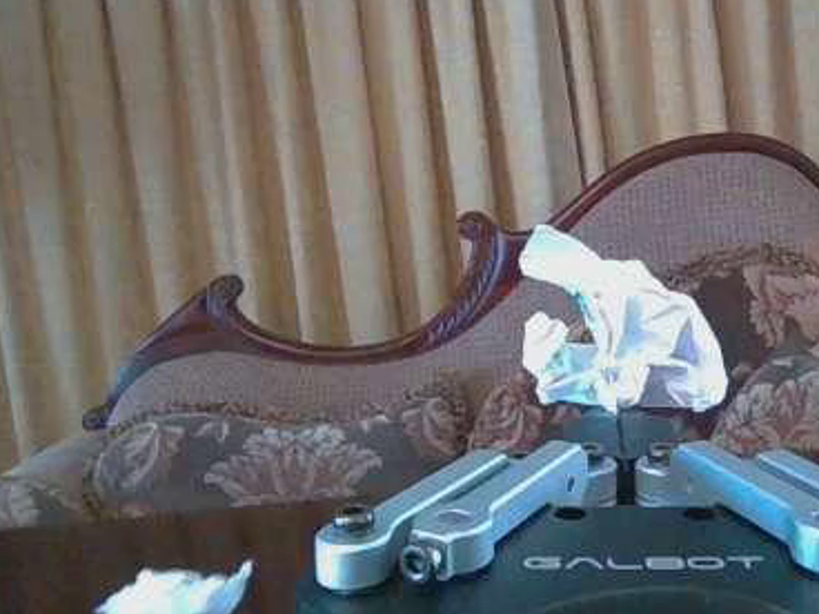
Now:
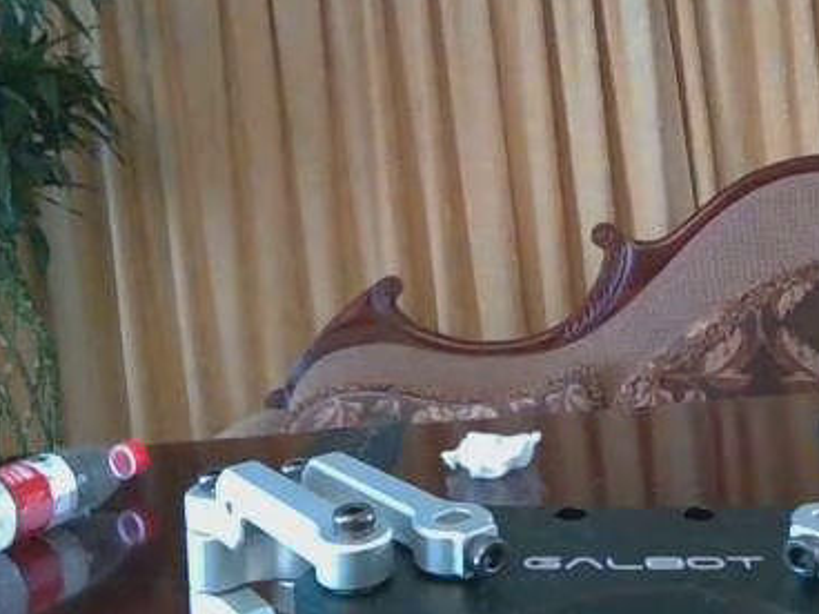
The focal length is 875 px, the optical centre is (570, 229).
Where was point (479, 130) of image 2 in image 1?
[341, 104]
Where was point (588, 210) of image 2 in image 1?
[465, 193]
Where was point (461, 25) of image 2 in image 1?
out of view
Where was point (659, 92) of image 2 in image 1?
[542, 62]
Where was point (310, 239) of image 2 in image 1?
[150, 227]
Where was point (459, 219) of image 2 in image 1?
[321, 204]
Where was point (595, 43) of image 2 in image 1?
[470, 7]
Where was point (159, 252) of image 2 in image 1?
out of view
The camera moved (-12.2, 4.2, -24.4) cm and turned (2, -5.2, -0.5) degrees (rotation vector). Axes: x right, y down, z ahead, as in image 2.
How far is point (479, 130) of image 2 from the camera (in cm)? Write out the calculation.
Same point in image 1: (341, 104)
Lens distortion: small
Corrected for the turn = (341, 104) rotated by (-2, 5.2, 0.5) degrees = (426, 136)
Disparity in x = 426 - 479 = -53 px
Pixels from centre = 426 - 570 = -144 px
Depth = (focal length * move right - pixels from centre * move ahead) / disparity = (875 * (-12.2) - (-144) * (-24.4)) / (-53) = (-10675 - 3513.6) / (-53) = -14188.6 / (-53) = 267.7 cm
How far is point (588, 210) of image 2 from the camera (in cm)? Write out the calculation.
Same point in image 1: (465, 193)
Lens distortion: small
Corrected for the turn = (465, 193) rotated by (-2, 5.2, 0.5) degrees = (545, 223)
Disparity in x = 545 - 588 = -43 px
Pixels from centre = 545 - 570 = -25 px
Depth = (focal length * move right - pixels from centre * move ahead) / disparity = (875 * (-12.2) - (-25) * (-24.4)) / (-43) = (-10675 - 610) / (-43) = -11285 / (-43) = 262.4 cm
